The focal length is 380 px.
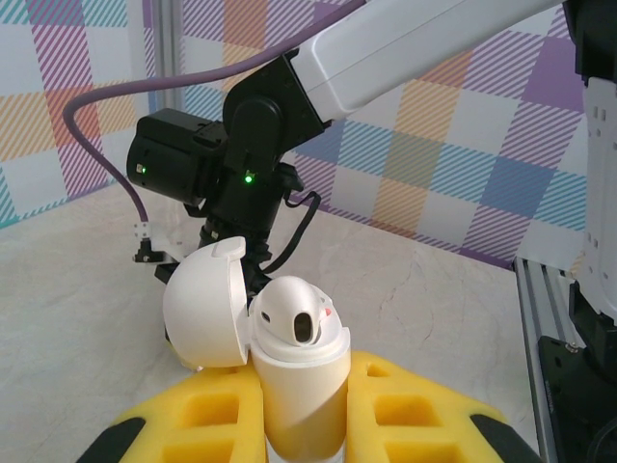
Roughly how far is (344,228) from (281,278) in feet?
1.962

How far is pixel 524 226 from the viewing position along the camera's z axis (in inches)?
25.15

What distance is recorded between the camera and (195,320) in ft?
0.219

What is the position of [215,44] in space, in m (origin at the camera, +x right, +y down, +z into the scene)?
(-0.168, -0.361, 0.722)

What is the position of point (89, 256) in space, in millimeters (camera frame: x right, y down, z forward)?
(-287, 31, 505)

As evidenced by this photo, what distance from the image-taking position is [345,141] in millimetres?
702

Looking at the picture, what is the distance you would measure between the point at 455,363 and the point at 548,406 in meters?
0.096

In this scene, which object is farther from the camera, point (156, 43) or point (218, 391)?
point (156, 43)

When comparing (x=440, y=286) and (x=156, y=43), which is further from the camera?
(x=156, y=43)

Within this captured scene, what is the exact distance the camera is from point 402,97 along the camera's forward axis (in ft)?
2.073

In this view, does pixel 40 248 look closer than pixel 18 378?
No

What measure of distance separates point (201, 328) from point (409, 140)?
2.127 ft

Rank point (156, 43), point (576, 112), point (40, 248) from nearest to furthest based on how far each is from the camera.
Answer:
point (40, 248) → point (576, 112) → point (156, 43)

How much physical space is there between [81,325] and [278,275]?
240 millimetres

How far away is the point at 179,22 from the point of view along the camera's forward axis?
726 mm

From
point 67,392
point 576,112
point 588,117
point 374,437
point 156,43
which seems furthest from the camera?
point 156,43

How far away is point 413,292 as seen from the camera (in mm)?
534

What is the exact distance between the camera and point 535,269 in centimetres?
63.5

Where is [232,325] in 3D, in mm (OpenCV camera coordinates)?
(-12, 16, 66)

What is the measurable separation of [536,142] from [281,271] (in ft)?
1.448

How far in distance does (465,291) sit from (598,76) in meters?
0.355

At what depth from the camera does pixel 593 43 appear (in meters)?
0.249

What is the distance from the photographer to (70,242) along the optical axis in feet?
1.724
